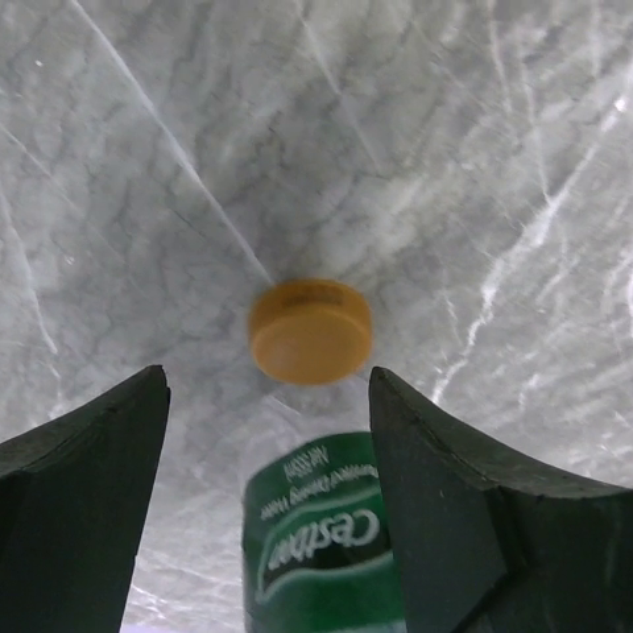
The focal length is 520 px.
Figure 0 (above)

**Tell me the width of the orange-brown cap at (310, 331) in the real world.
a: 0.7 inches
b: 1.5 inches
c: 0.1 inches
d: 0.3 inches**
b: 1.5 inches

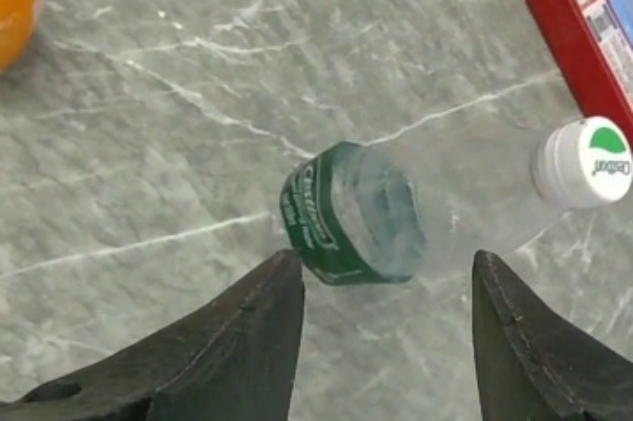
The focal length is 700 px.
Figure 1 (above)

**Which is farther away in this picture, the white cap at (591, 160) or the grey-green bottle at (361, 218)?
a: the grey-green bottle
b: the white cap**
a: the grey-green bottle

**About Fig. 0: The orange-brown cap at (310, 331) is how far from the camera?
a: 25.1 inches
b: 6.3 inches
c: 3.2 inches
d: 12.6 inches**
b: 6.3 inches

